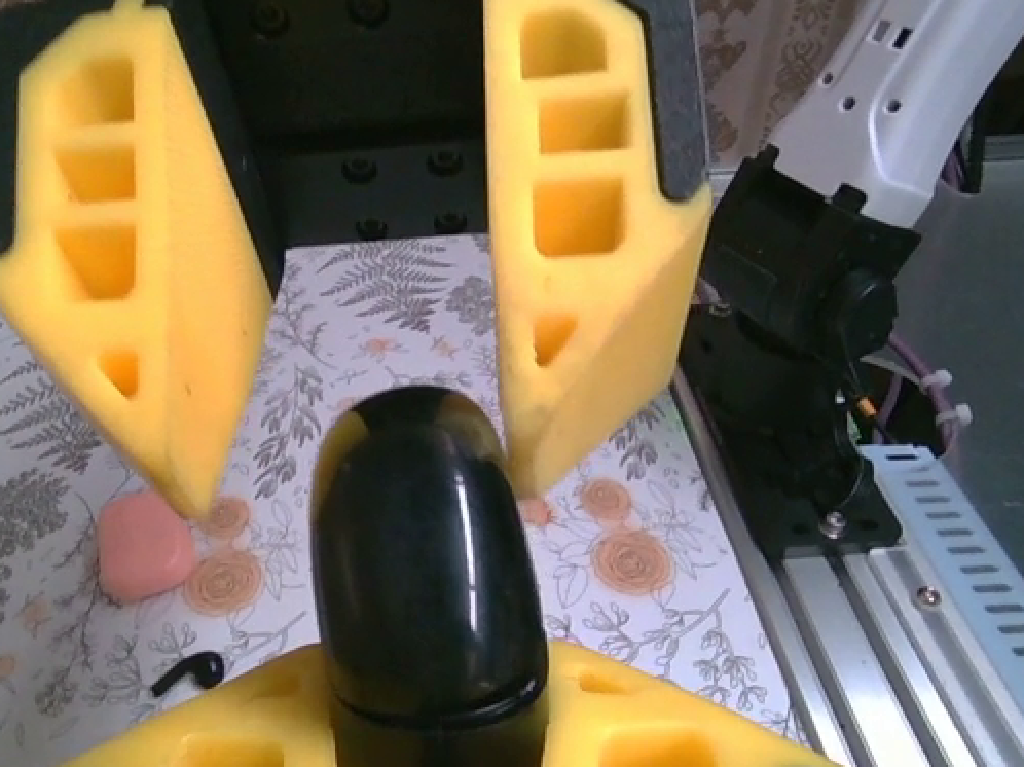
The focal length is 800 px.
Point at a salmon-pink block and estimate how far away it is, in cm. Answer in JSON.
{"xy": [144, 543], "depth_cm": 39.1}
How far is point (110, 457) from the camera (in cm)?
46.3
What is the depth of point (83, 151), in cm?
9.9
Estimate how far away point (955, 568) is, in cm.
38.8
